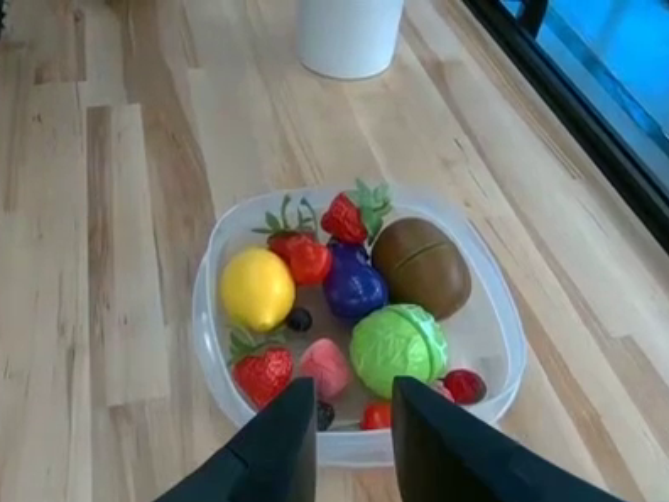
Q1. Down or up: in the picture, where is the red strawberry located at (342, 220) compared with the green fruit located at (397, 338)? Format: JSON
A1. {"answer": "up"}

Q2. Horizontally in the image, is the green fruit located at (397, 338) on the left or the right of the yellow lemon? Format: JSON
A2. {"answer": "right"}

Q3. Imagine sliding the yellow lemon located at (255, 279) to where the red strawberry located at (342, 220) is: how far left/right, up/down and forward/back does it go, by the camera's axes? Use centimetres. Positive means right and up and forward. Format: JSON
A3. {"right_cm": 4.9, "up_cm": 3.7, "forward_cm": 2.3}

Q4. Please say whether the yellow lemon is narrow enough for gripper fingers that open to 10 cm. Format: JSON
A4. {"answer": true}

